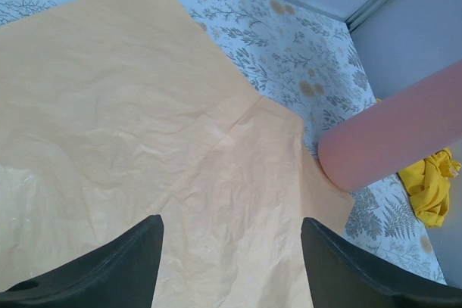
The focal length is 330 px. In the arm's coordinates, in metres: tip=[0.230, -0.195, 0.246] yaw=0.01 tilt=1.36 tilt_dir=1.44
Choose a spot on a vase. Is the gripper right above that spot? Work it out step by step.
Vase: pixel (460, 98)
Spot straight below the gripper: (112, 286)
Gap right in the picture ≈ 0.332 m
Gap up in the picture ≈ 0.226 m
Picture right, in the arm's axes = (cos(yaw), sin(yaw)) = (cos(0.01), sin(0.01)) = (1.000, 0.010)
Picture up, in the arm's axes = (-sin(yaw), cos(yaw)) = (-0.010, 1.000)
Move = gap right × picture right + gap up × picture up = 0.332 × (1.000, 0.010) + 0.226 × (-0.010, 1.000) = (0.330, 0.229) m
Goal = tip + move = (0.230, -0.195) + (0.330, 0.229) = (0.560, 0.034) m
Distance to move = √(0.330² + 0.229²) = 0.402 m
Lined up (within 0.02 m)? 0.402 ≥ 0.02, so no
